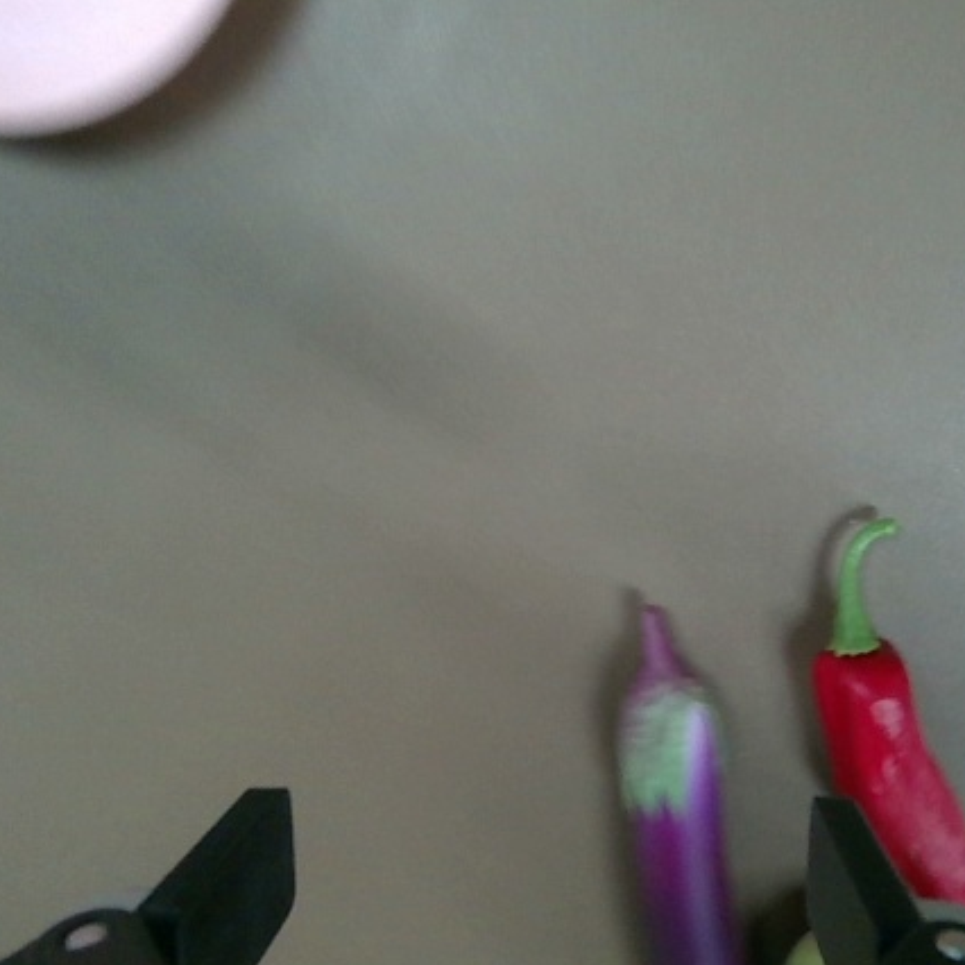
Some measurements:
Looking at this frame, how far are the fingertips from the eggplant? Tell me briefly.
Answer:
179mm away.
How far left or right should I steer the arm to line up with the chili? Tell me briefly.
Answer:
Best guess: 115mm right.
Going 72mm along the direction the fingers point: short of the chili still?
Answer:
Yes.
